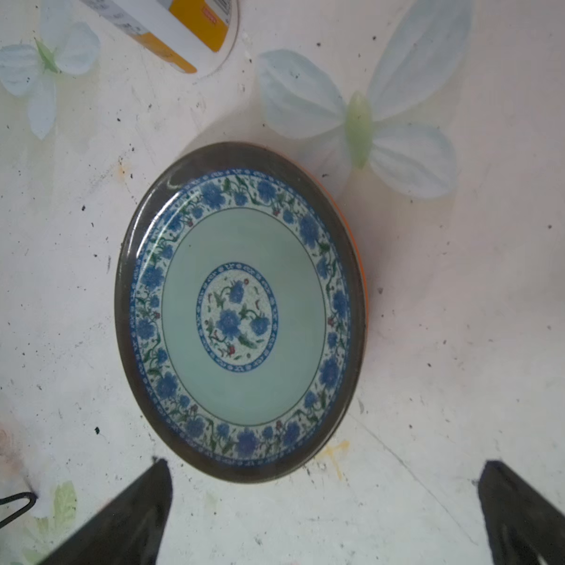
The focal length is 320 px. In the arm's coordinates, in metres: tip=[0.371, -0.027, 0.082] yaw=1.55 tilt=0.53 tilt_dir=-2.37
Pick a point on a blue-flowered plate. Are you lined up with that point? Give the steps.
Blue-flowered plate: pixel (242, 297)
Spot straight below the gripper: (377, 391)
Gap right in the picture ≈ -0.068 m
Gap up in the picture ≈ 0.045 m
Picture right, in the arm's axes = (cos(yaw), sin(yaw)) = (cos(1.55), sin(1.55)) = (0.021, 1.000)
Picture up, in the arm's axes = (-sin(yaw), cos(yaw)) = (-1.000, 0.021)
Move = gap right × picture right + gap up × picture up = -0.068 × (0.021, 1.000) + 0.045 × (-1.000, 0.021) = (-0.046, -0.067) m
Goal = tip + move = (0.371, -0.027) + (-0.046, -0.067) = (0.325, -0.094) m
Length of the move = √((-0.046)² + (-0.067)²) = 0.081 m
Lined up (within 0.02 m)? 0.081 ≥ 0.02, so no
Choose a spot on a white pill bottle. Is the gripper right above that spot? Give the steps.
White pill bottle: pixel (189, 30)
Spot straight below the gripper: (377, 391)
Gap right in the picture ≈ -0.084 m
Gap up in the picture ≈ 0.163 m
Picture right, in the arm's axes = (cos(yaw), sin(yaw)) = (cos(1.55), sin(1.55)) = (0.021, 1.000)
Picture up, in the arm's axes = (-sin(yaw), cos(yaw)) = (-1.000, 0.021)
Move = gap right × picture right + gap up × picture up = -0.084 × (0.021, 1.000) + 0.163 × (-1.000, 0.021) = (-0.165, -0.081) m
Goal = tip + move = (0.371, -0.027) + (-0.165, -0.081) = (0.206, -0.108) m
Length of the move = √((-0.165)² + (-0.081)²) = 0.184 m
Lined up (within 0.02 m)? 0.184 ≥ 0.02, so no
